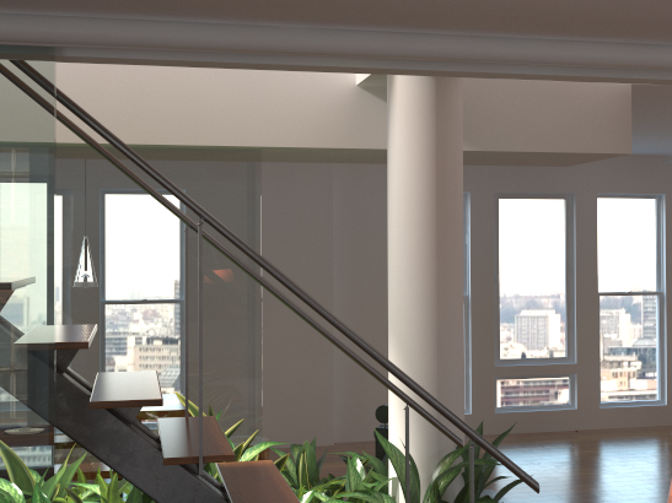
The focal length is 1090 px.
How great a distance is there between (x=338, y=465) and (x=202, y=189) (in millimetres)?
4302

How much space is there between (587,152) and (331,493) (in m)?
2.18

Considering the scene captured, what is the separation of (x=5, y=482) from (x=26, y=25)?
1.13 m

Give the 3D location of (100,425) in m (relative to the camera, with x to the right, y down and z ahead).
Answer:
(-0.70, 0.52, 3.32)

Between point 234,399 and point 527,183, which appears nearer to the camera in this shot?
point 234,399

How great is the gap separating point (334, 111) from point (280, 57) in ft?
7.67

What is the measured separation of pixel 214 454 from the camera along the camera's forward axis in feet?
10.3

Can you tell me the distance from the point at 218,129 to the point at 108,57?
231cm

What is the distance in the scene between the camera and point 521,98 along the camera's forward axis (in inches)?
216

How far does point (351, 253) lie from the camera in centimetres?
1015

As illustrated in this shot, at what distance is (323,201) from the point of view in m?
9.98

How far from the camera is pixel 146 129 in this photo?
16.9 feet

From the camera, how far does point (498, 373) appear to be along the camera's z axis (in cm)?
1041

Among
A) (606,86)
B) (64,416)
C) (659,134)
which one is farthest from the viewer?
(659,134)

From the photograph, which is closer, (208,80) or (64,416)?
(64,416)

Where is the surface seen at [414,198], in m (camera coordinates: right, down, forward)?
(0.33, -0.22, 4.55)

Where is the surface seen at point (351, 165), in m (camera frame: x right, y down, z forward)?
(0.15, -0.81, 10.16)

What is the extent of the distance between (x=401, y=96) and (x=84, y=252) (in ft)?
5.65

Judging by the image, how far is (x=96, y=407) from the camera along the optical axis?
307cm

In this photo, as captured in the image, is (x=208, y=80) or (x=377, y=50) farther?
(x=208, y=80)

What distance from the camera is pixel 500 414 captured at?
1041cm

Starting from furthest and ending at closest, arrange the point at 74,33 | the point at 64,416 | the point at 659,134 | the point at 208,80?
1. the point at 659,134
2. the point at 208,80
3. the point at 64,416
4. the point at 74,33

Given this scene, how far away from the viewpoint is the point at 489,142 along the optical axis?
5.44 metres
